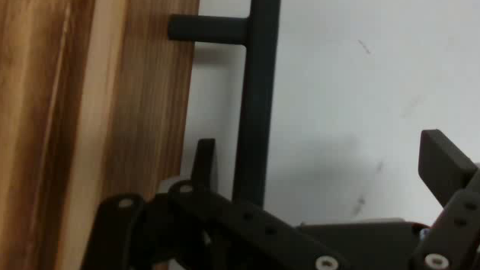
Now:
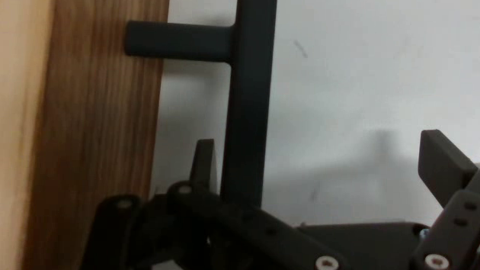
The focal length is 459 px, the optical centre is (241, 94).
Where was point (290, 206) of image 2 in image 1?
[358, 175]
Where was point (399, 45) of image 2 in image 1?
[448, 43]
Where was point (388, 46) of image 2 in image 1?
[438, 44]
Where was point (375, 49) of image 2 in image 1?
[427, 46]
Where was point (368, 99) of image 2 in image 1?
[422, 87]
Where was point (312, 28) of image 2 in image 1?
[374, 30]
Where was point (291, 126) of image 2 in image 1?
[358, 109]
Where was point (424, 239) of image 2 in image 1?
on the gripper
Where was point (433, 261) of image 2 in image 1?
on the gripper
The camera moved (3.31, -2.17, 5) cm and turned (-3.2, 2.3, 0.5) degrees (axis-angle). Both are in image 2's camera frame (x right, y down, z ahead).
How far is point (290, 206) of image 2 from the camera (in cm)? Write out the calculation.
Match in image 1: (358, 175)
Lens distortion: small
Without the rotation = (358, 175) rotated by (3.2, -2.3, -0.5) degrees = (338, 147)
Shift in y = 147 - 206 = -59 px
Pixels from centre = 147 - 94 = 53 px
Depth = (focal length × move down - pixels from centre × move ahead) / shift = (459 × (-2.17) - 53 × 5) / (-59) = (-996.03 - 265) / (-59) = -1261.03 / (-59) = 21.4 cm
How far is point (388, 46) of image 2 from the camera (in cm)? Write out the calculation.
Match in image 1: (438, 44)
Lens distortion: small
Without the rotation = (438, 44) rotated by (3.2, -2.3, -0.5) degrees = (417, 17)
Shift in x = 417 - 388 = 29 px
Pixels from centre = 417 - 241 = 176 px
Depth = (focal length × move right - pixels from centre × move ahead) / shift = (459 × 3.31 - 176 × 5) / 29 = (1519.29 - 880) / 29 = 639.29 / 29 = 22.0 cm
